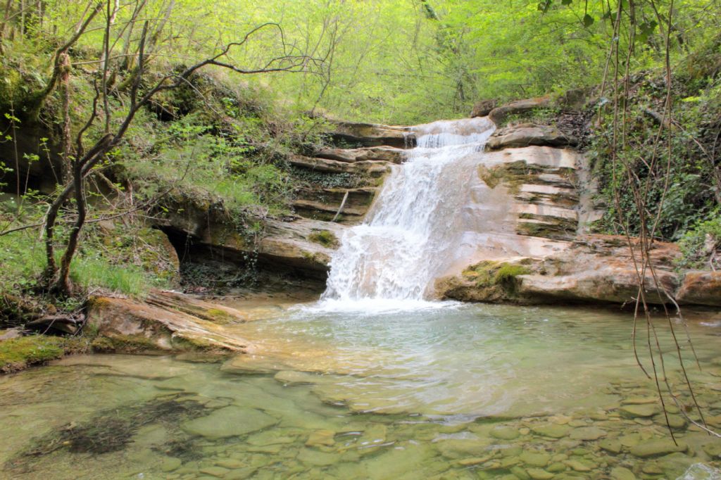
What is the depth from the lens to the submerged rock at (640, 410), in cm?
283.8
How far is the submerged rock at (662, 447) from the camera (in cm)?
238.5
